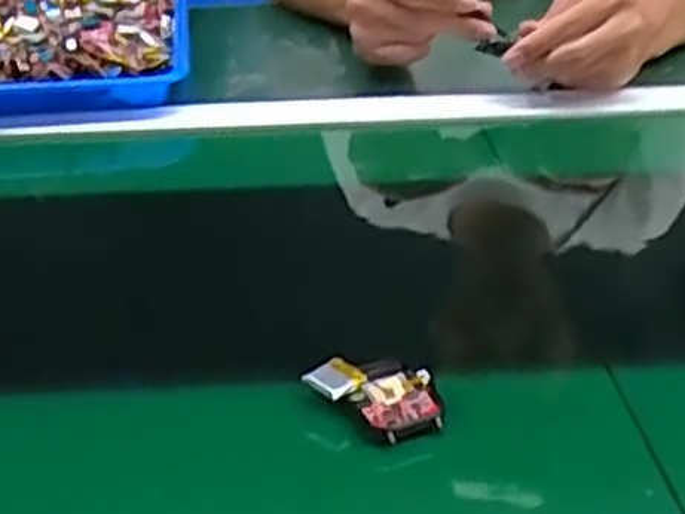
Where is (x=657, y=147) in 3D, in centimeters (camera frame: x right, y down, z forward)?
(33.2, -11.5, 103.1)

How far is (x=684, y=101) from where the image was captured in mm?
744

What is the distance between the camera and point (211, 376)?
1.336 metres

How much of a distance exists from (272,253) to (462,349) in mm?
302

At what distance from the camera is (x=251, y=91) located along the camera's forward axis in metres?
0.748

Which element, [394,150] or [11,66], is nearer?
[11,66]

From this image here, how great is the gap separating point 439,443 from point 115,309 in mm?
1043

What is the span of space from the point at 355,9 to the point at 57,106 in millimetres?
231

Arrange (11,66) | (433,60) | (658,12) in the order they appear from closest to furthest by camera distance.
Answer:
1. (11,66)
2. (658,12)
3. (433,60)

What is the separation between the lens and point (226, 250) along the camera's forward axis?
127.0 centimetres

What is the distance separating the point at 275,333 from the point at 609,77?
657mm

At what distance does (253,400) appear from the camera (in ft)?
1.420

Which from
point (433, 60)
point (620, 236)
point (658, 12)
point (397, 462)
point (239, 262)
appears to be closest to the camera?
point (397, 462)

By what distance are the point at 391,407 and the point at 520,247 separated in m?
0.690

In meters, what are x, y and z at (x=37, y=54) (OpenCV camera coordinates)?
(-0.219, -0.146, 0.688)

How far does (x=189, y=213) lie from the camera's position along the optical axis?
50.45 inches

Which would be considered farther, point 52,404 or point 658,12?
point 658,12

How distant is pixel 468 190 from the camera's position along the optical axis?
42.56 inches

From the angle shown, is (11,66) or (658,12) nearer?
(11,66)

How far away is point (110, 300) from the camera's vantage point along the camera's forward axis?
4.545 ft

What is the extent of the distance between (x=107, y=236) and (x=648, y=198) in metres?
0.726

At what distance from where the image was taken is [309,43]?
0.840 m

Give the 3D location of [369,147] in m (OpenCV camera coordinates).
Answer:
(0.021, -0.088, 0.781)
